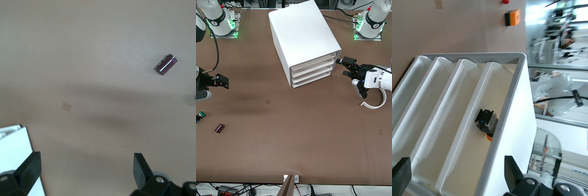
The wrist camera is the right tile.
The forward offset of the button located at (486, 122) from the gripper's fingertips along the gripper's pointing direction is 13.9 cm.
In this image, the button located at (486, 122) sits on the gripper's right.
